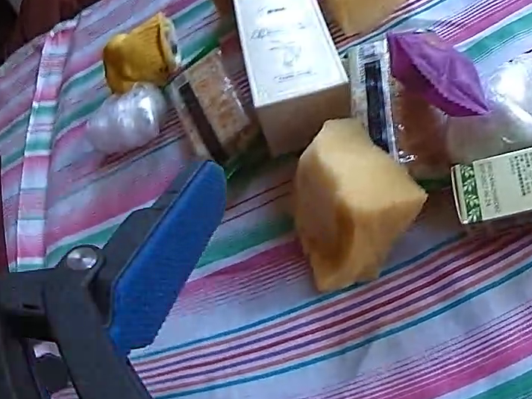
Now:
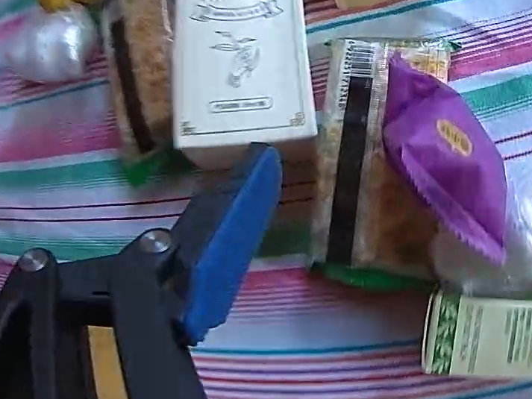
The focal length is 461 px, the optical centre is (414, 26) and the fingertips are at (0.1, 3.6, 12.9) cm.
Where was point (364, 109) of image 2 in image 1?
[378, 79]
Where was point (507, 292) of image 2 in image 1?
[505, 150]
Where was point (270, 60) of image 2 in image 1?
[309, 49]
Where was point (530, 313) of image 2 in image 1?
[526, 155]
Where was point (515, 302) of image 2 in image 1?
[513, 152]
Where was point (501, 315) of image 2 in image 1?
[506, 162]
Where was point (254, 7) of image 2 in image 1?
[292, 26]
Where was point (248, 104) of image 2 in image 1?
[299, 73]
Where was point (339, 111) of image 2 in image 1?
[361, 86]
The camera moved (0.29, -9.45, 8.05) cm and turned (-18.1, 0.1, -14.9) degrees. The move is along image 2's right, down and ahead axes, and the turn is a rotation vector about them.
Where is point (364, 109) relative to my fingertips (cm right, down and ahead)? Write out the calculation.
In image 1: (378, 79)
Lens distortion: small
Without the rotation = (378, 79) rotated by (18.1, -0.1, 14.9) degrees = (383, -78)
Shift in y = -78 - 109 = -187 px
Pixels from centre = -78 - 26 = -104 px
Depth = (focal length × move down - pixels from centre × move ahead) / shift = (461 × (-9.45) - (-104) × 8.05) / (-187) = (-4356.45 - (-837.2)) / (-187) = -3519.25 / (-187) = 18.8 cm
Right of the camera = (x - centre x) × depth / focal length = (364 - 414) × 18.8 / 461 = -2.0 cm
Down from the camera = (y - centre y) × depth / focal length = (109 - 26) × 18.8 / 461 = 3.4 cm
Offset = (right, down, depth) - fingertips = (-2.0, 3.4, 18.8) - (0.1, 3.6, 12.9) = (-2.1, -0.2, 5.9) cm
Between the fingers? no
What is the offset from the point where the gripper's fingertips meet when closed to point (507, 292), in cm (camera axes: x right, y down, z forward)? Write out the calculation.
In image 1: (505, 150)
Lens distortion: too large to triangulate
Depth ≈ 14.4 cm
Right of the camera ≈ 3.3 cm
Down from the camera ≈ 9.6 cm
Offset = (right, down, depth) - fingertips = (3.3, 9.6, 14.4) - (0.1, 3.6, 12.9) = (3.2, 6.0, 1.5) cm
Between the fingers? no
